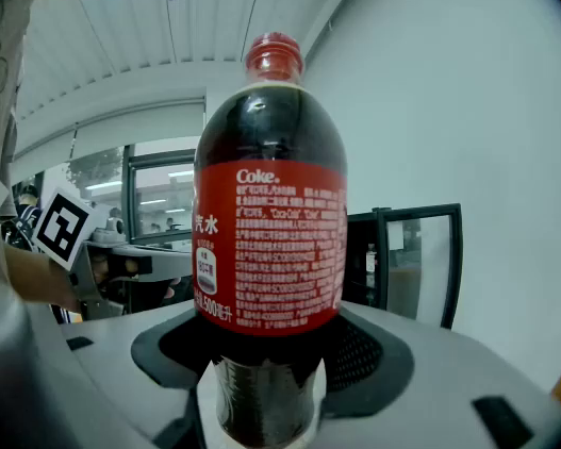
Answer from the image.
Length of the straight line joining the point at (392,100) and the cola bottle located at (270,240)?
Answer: 114.0 cm
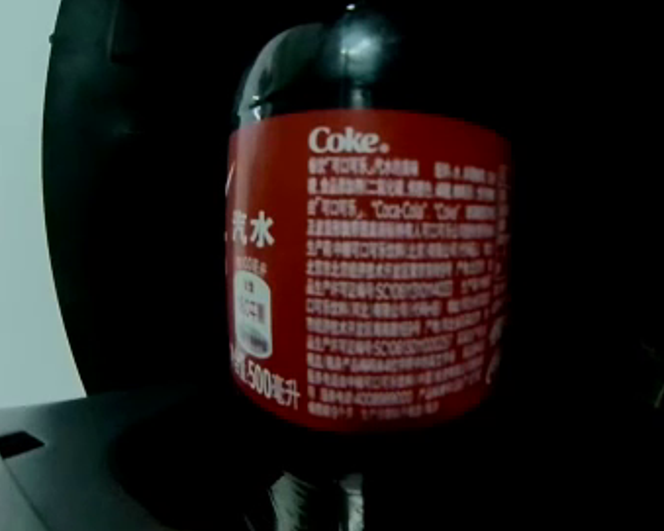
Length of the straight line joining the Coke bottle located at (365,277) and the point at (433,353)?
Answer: 2.9 cm
